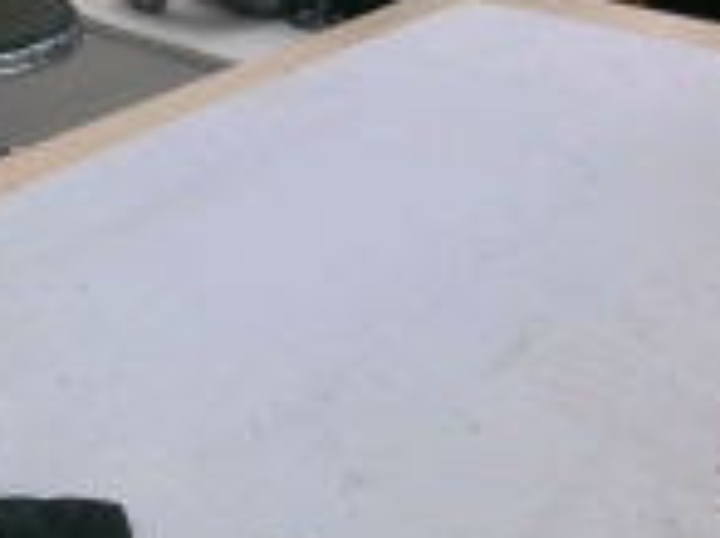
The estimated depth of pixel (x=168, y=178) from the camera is 499 mm.
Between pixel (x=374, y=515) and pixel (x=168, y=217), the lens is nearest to pixel (x=374, y=515).
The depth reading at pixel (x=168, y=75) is 2330 mm.
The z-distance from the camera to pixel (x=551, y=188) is 507 mm.
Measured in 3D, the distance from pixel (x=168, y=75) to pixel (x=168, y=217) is 1937 mm.
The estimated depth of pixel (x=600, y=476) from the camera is 338 mm.
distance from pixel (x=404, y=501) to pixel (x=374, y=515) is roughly 11 mm
